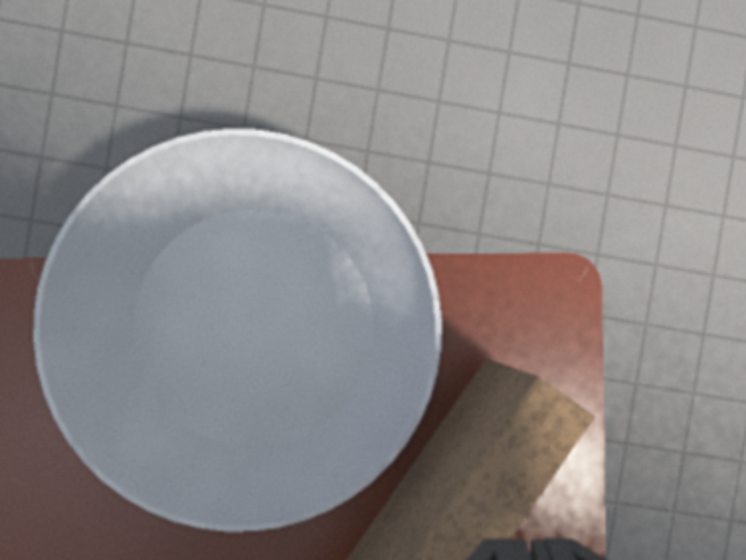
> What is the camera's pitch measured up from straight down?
~3 deg
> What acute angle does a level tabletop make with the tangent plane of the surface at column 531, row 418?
~1 deg
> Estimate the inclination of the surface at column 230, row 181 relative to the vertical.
~35 deg
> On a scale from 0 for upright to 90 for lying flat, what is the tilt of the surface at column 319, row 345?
~90 deg
